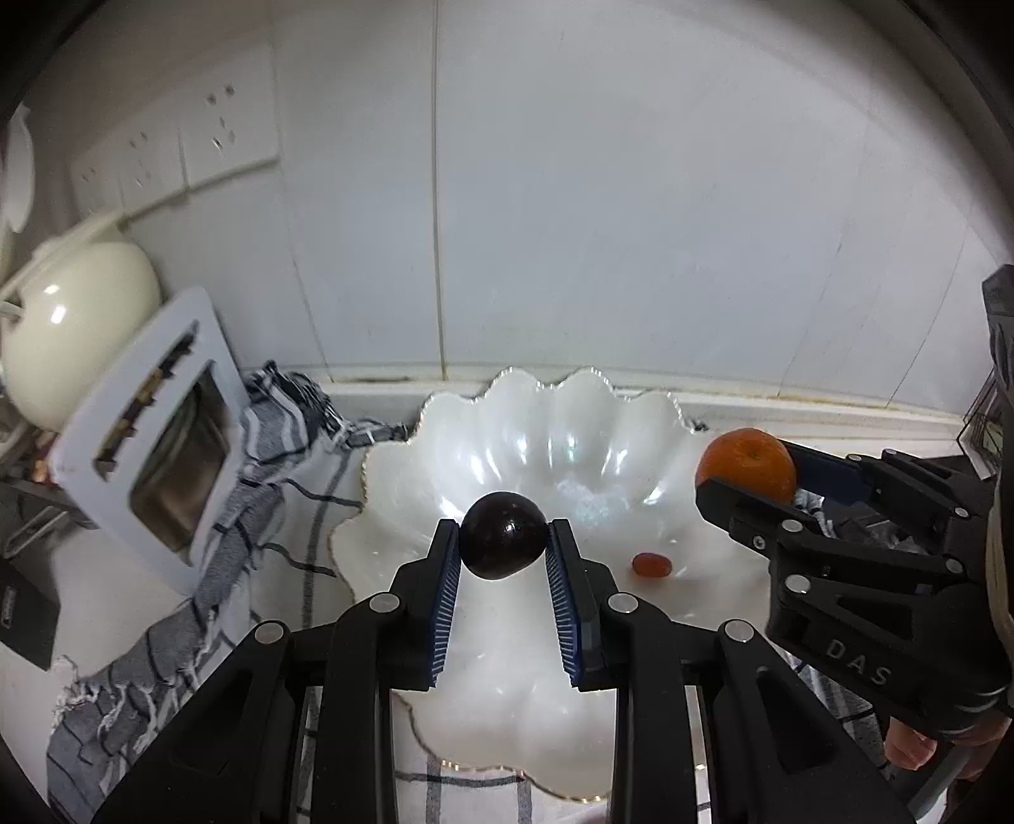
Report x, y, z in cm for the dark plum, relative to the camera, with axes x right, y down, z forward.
(0.0, 3.1, 11.2)

